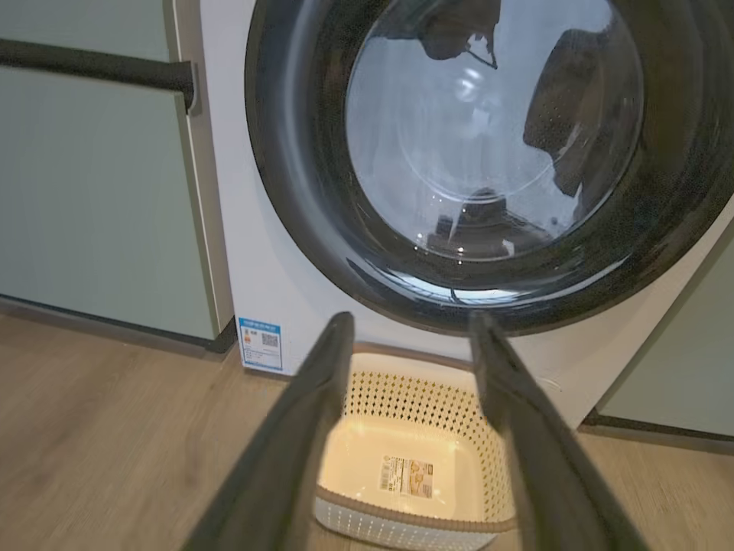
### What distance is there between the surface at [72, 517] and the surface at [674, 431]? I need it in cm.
~94 cm

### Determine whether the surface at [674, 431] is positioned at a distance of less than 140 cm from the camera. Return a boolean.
true

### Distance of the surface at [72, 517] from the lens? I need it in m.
~0.53 m

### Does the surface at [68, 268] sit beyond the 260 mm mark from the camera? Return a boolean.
true

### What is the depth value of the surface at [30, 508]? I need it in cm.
~53 cm

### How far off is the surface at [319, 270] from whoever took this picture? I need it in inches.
~19 in

